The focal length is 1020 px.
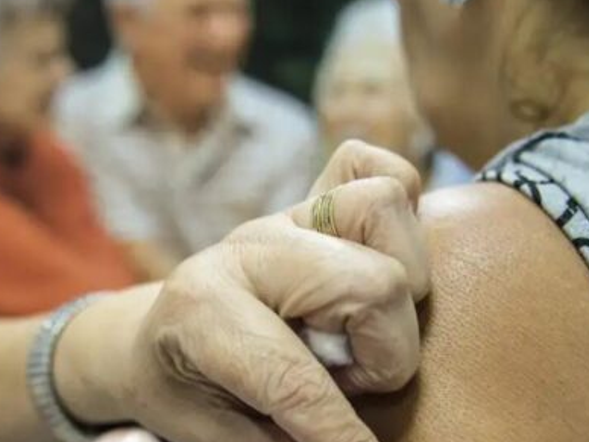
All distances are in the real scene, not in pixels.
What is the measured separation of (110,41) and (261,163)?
51 cm

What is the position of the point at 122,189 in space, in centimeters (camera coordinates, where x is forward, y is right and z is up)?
(257, -43, 8)

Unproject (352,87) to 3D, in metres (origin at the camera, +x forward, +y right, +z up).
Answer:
(2.72, 0.16, 0.36)

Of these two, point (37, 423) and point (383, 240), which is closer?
point (383, 240)

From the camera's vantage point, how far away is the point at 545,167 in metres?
0.75

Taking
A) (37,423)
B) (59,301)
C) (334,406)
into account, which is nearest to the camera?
(334,406)

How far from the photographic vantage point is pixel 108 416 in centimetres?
91

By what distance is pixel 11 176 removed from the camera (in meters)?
2.45

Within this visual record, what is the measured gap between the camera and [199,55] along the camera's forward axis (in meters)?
2.72

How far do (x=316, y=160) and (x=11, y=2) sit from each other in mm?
854

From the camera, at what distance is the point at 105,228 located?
250 cm

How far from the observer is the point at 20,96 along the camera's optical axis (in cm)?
250

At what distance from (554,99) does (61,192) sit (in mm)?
1756

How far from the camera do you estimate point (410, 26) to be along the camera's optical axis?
1112mm

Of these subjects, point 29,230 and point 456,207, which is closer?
point 456,207

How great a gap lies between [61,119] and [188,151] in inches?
13.0

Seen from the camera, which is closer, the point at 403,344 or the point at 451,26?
the point at 403,344

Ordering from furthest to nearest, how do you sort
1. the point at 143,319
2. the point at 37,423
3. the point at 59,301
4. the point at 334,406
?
the point at 59,301
the point at 37,423
the point at 143,319
the point at 334,406

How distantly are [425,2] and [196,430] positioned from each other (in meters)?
0.53

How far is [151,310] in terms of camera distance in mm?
745

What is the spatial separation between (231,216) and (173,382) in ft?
5.84

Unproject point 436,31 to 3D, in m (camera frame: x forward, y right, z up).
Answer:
(1.06, 0.15, 0.20)

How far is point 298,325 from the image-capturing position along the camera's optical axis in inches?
26.6
